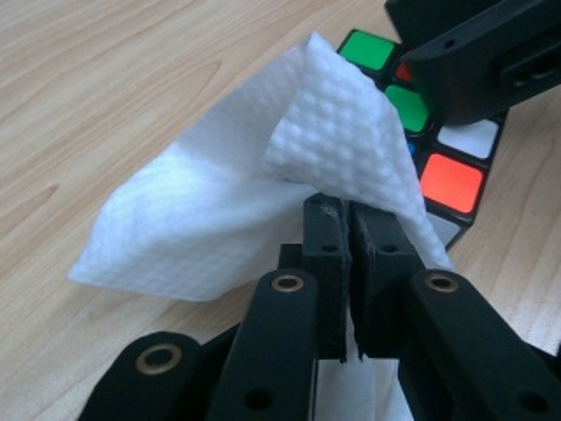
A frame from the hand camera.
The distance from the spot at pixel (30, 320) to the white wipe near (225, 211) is 0.097 m.
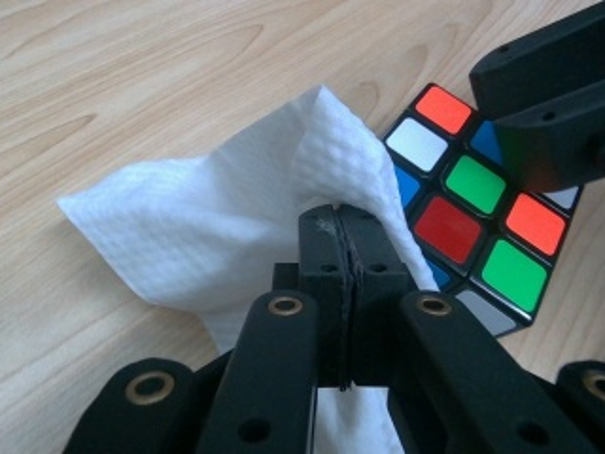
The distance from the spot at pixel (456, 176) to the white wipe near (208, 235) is 0.067 m.
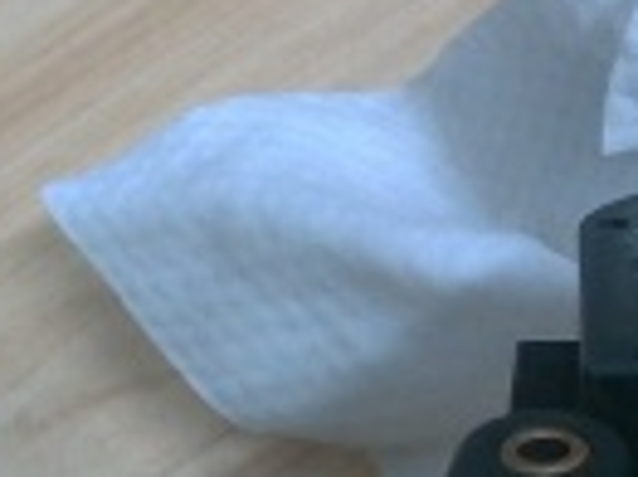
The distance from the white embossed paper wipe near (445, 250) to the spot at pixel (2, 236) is 0.080 m.
